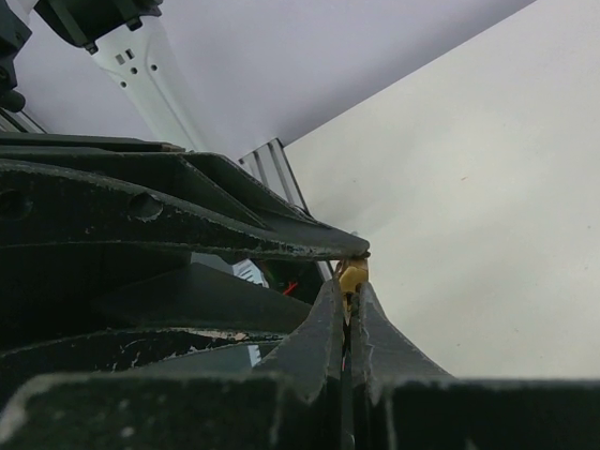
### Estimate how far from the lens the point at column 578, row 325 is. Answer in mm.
~398 mm

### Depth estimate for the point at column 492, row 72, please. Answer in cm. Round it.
~68 cm

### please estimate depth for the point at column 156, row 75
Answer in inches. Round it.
~18 in

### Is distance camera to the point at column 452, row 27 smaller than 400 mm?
No

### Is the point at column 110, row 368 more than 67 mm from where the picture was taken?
Yes

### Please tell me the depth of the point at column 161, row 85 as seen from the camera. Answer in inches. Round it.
~18 in

